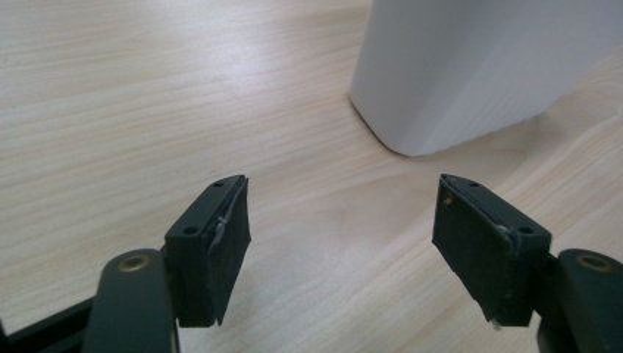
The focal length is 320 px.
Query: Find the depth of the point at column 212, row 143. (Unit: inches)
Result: About 6.6 inches.
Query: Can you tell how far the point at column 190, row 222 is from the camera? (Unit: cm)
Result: The depth is 7.2 centimetres.
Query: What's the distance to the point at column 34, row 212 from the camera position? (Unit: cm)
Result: Around 13.5 centimetres.
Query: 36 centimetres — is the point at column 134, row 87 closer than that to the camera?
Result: Yes
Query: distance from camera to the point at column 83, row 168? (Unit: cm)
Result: It's about 14.9 centimetres away.
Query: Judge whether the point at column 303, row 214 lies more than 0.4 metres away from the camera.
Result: No
